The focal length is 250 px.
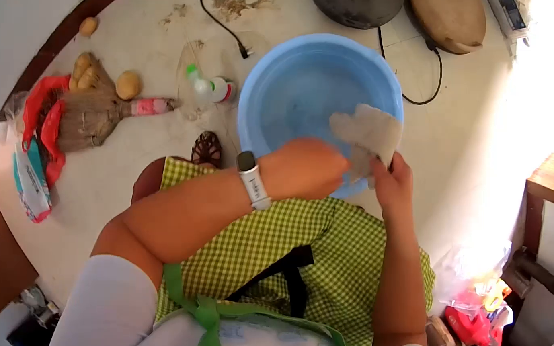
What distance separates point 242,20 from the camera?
2.035 ft

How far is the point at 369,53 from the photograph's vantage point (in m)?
0.464

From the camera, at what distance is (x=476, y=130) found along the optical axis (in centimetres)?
65.6

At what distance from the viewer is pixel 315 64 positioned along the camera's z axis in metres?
0.584

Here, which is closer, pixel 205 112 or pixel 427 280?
pixel 427 280

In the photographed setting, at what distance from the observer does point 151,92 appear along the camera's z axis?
68.8 centimetres

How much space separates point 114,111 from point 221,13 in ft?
1.508

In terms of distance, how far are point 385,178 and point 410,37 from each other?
586mm

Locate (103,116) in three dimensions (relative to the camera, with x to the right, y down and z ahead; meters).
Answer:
(-0.590, -0.175, 0.669)

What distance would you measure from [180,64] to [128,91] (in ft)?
0.605

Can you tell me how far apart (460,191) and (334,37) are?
2.396ft

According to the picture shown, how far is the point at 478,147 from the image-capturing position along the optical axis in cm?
67.1

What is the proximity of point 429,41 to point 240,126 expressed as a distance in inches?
24.36

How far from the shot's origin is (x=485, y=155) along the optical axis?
673mm

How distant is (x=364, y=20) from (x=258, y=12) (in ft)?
1.043

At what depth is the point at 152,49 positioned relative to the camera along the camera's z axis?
652 mm

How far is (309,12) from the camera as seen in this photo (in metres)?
0.610

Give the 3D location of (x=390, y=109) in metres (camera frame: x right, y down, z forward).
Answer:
(0.274, -0.150, 0.543)

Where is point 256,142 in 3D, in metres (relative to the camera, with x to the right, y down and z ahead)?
(-0.050, -0.072, 0.587)
